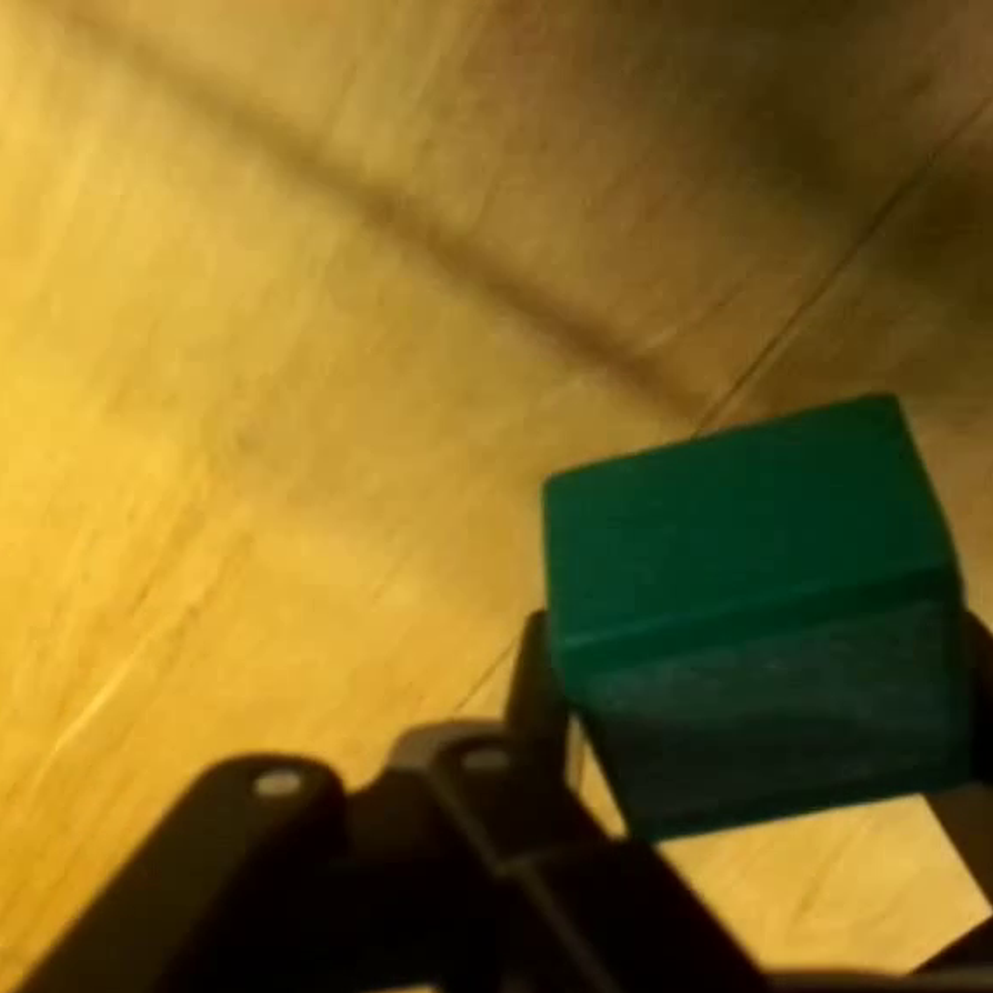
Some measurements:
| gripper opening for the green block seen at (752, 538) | 4.4 cm |
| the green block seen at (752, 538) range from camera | 14.4 cm |
